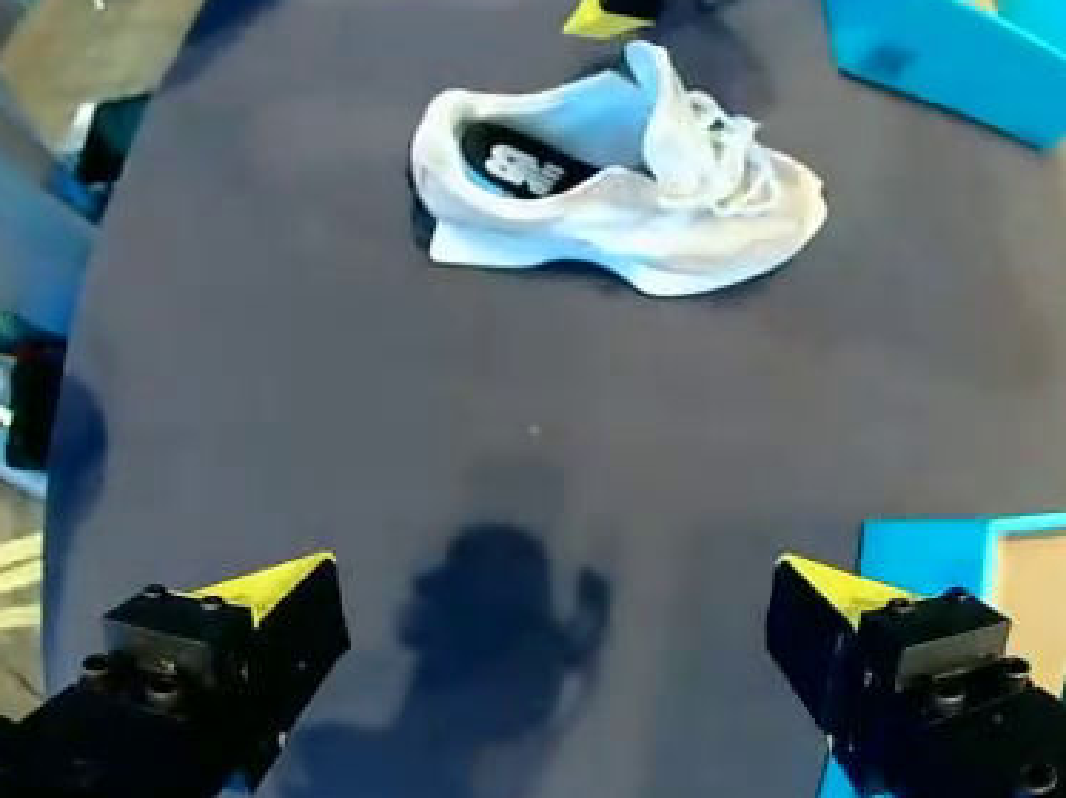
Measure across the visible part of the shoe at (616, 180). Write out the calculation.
True span ≈ 21.0 cm
Edge pixels: (438, 225), (756, 145)
Span in the image = sqrt((756 - 438)^2 + (225 - 145)^2) = 328 px
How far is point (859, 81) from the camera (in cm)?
49.0
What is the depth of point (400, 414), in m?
0.391
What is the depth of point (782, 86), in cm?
47.8
